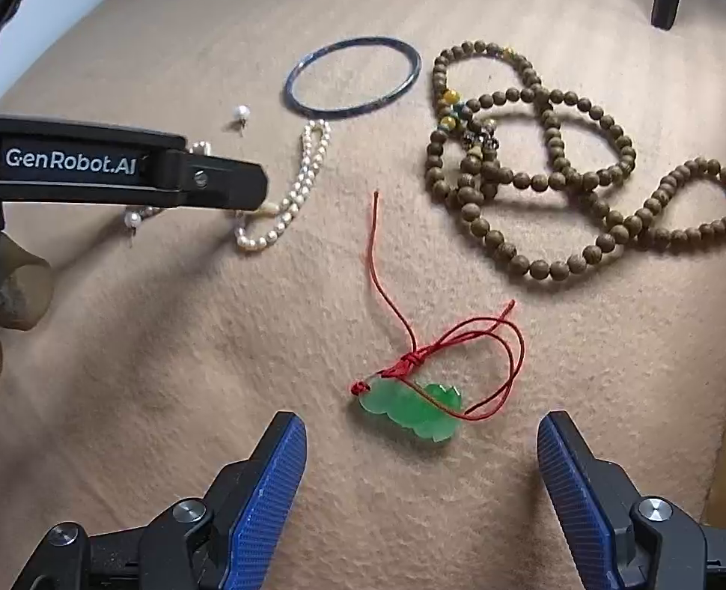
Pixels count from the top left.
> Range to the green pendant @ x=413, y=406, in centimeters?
13.2 centimeters
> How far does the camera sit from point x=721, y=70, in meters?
0.179 meters
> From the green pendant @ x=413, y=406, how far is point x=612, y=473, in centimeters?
6.4 centimeters
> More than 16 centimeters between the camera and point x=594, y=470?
no
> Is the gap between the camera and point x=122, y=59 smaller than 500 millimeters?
yes
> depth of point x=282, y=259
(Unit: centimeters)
17.1 centimeters
